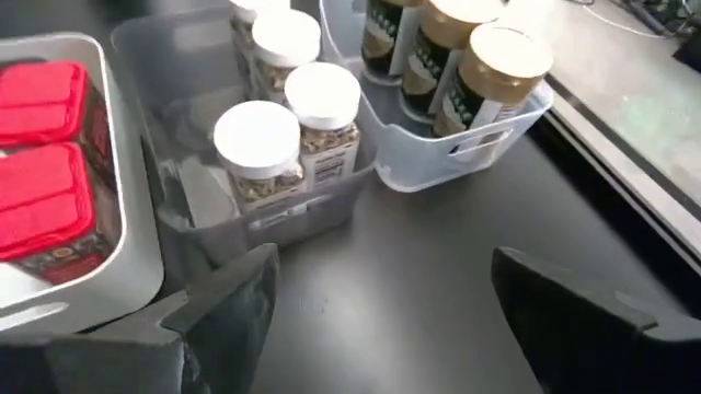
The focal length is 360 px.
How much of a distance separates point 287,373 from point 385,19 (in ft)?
0.97

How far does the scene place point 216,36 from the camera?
0.31 m

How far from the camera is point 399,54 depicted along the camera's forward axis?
340mm

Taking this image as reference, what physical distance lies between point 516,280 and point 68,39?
32.9cm

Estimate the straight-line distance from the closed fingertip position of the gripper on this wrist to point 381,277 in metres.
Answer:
0.18

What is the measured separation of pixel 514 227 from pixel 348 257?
152 mm

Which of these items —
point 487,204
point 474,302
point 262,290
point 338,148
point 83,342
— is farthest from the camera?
point 487,204

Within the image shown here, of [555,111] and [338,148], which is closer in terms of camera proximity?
[338,148]

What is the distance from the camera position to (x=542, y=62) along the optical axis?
0.825 ft

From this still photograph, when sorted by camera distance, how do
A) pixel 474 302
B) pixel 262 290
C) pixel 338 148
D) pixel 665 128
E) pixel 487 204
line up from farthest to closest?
1. pixel 665 128
2. pixel 487 204
3. pixel 474 302
4. pixel 338 148
5. pixel 262 290

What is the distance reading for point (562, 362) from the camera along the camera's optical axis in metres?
0.08

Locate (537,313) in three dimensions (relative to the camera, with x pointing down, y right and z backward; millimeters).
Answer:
(27, 44, -86)

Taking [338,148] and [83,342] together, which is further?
[338,148]

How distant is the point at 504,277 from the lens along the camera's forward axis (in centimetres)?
10.1

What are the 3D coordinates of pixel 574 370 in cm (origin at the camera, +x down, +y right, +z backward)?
(3.5, 4.6, -7.4)

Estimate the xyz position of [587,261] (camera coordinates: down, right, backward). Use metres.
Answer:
(0.053, 0.202, -0.309)

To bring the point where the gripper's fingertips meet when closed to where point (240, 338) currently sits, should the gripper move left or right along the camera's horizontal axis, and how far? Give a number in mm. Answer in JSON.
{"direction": "left", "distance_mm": 36}

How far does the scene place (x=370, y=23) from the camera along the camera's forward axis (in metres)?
0.33

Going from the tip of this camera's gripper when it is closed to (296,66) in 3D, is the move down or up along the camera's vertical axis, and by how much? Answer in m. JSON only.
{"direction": "up", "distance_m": 0.108}

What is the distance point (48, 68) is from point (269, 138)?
173 millimetres

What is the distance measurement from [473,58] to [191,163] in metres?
0.24

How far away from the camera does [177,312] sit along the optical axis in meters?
0.07

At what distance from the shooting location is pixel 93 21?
1.308 feet

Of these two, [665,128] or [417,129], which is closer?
[417,129]

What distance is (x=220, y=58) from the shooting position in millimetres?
328

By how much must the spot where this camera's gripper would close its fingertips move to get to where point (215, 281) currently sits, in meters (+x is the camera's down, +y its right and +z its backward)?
(0.000, -0.041, 0.030)

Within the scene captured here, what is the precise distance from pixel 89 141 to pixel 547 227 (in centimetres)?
36.6
